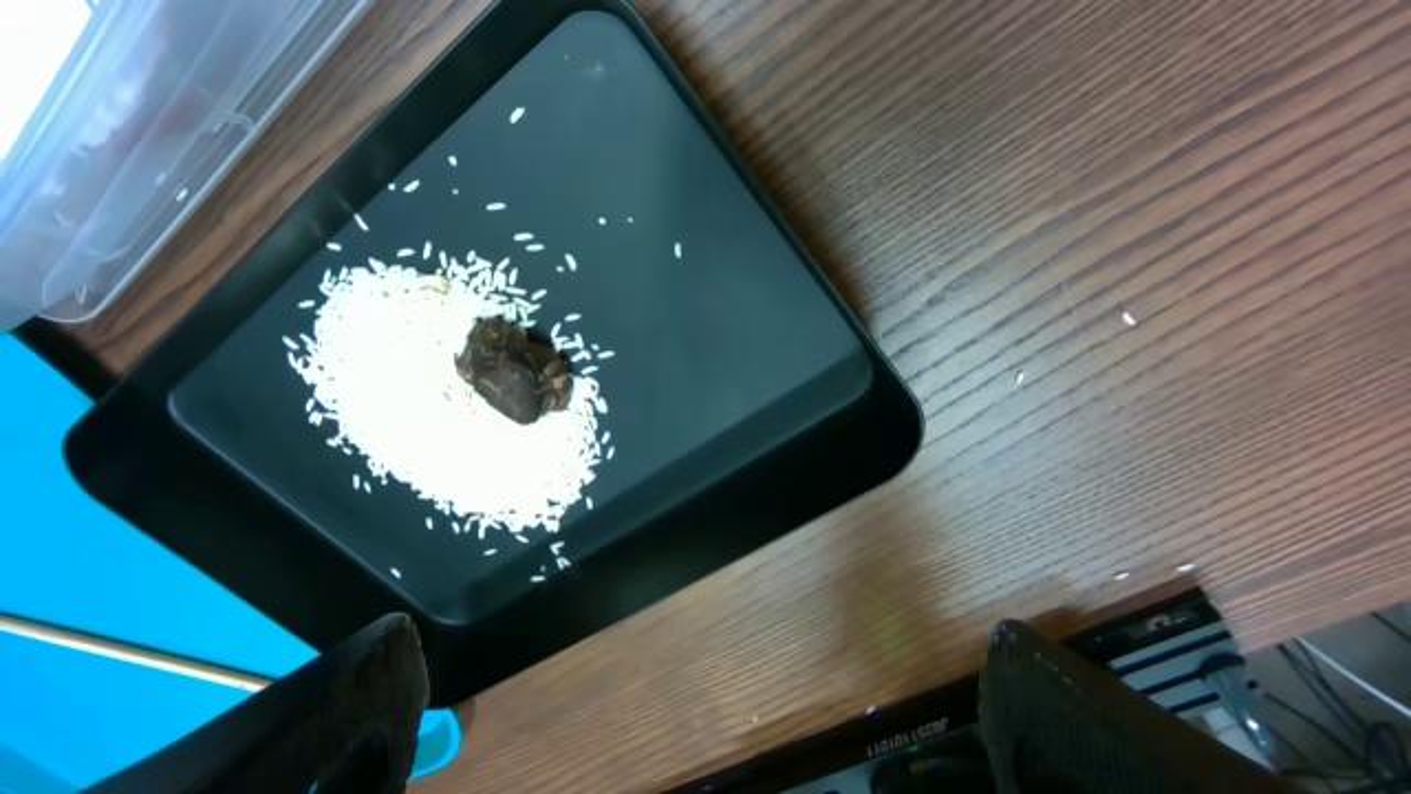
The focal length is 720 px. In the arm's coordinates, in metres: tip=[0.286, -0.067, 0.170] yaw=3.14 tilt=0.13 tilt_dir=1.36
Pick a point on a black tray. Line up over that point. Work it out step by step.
Black tray: pixel (706, 287)
Where the gripper would land: (716, 226)
Error right in the image ≈ -0.003 m
Error up in the image ≈ -0.022 m
Image right, in the arm's axes = (cos(yaw), sin(yaw)) = (cos(3.14), sin(3.14)) = (-1.000, 0.002)
Image up, in the arm's axes = (-sin(yaw), cos(yaw)) = (-0.002, -1.000)
Move = error right · image right + error up · image up = -0.003 · (-1.000, 0.002) + (-0.022) · (-0.002, -1.000) = (0.003, 0.022) m
Target = tip + move = (0.286, -0.067) + (0.003, 0.022) = (0.289, -0.045) m
Distance to move = √(0.003² + 0.022²) = 0.022 m
Already lined up (within 0.02 m)? 0.022 ≥ 0.02, so no
